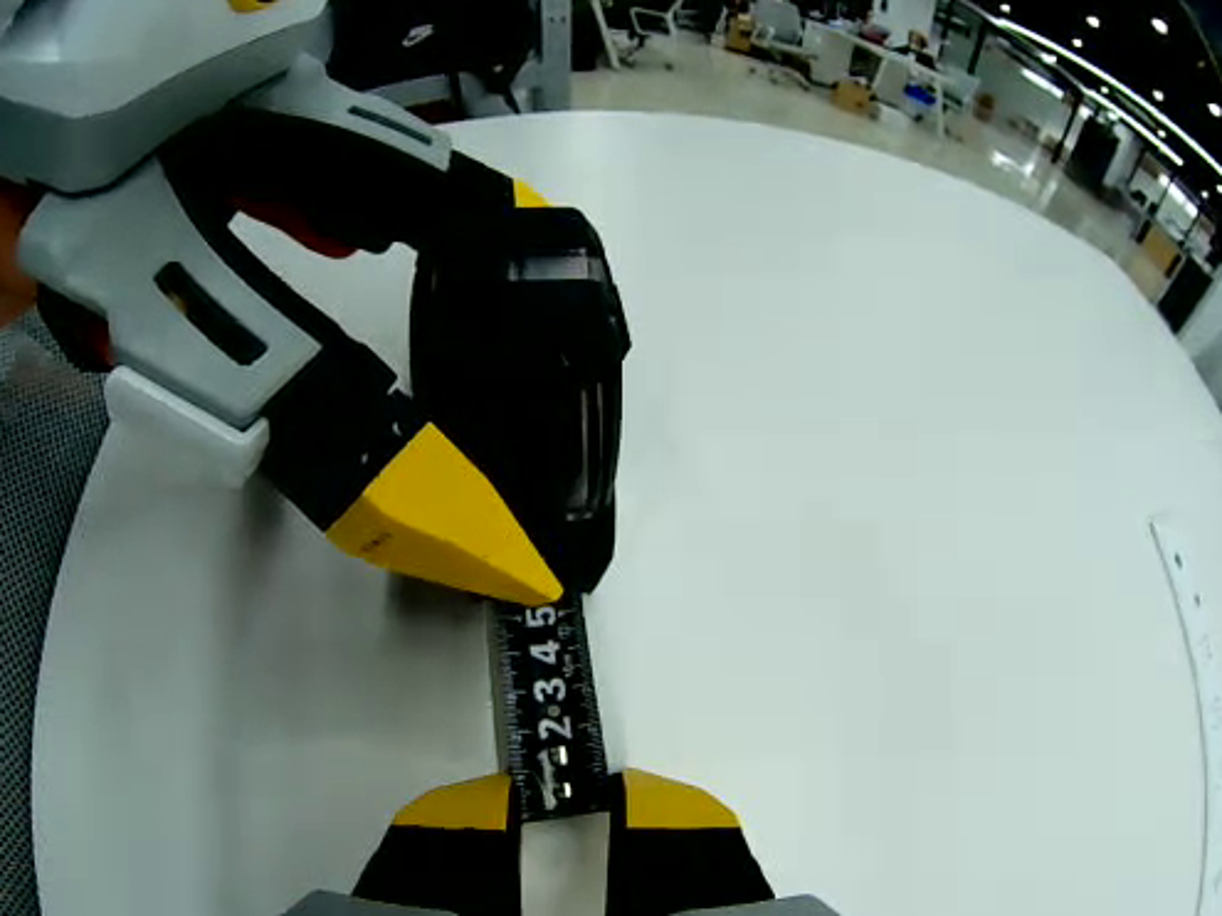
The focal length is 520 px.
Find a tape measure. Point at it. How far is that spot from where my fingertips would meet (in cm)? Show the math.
Where the fingertips would meet: pixel (584, 753), depth ≈ 12.5 cm
Tape measure: pixel (544, 687), depth ≈ 11.6 cm
Forward = object depth − fingertip depth = 11.6 − 12.5 = -0.9 cm
Right of the fingertips ≈ -1.0 cm
Down from the fingertips ≈ -2.2 cm
Total distance = √(forward² + right² + down²) = √((-0.9)² + (-1.0)² + (-2.2)²) = 2.6 cm
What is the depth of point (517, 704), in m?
0.115
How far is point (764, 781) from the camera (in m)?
0.119
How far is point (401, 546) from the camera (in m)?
0.094
